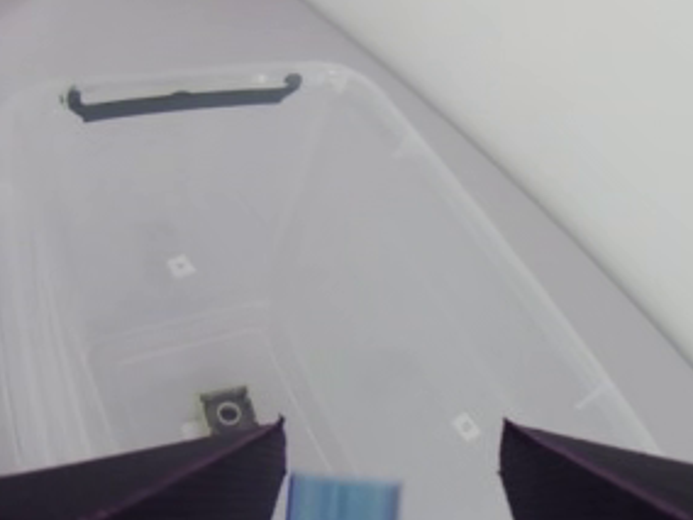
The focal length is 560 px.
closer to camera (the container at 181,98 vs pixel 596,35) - the container at 181,98
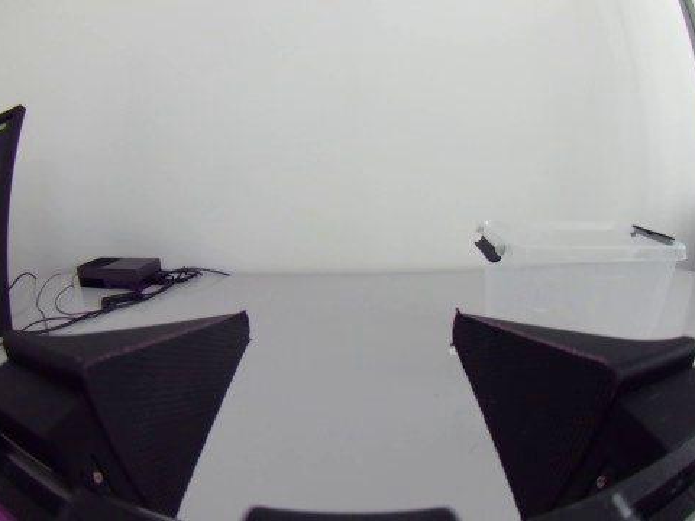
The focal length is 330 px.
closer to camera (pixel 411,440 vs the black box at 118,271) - pixel 411,440
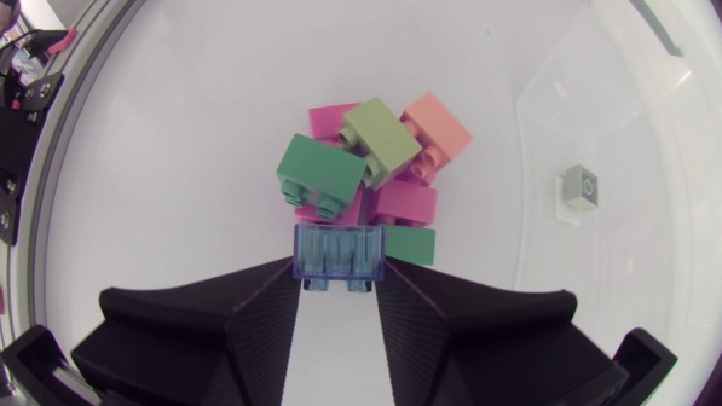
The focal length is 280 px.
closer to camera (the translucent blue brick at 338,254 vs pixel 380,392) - the translucent blue brick at 338,254
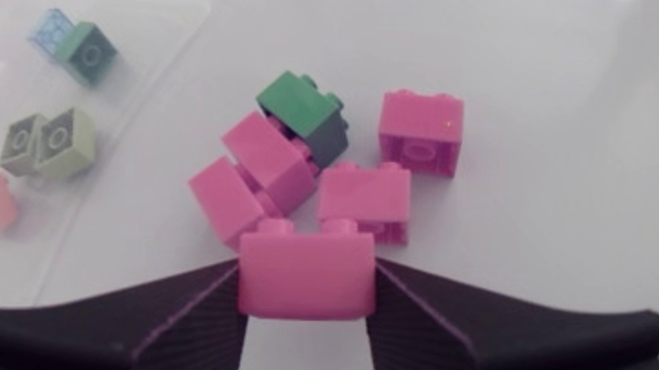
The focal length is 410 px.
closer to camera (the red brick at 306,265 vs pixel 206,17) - the red brick at 306,265
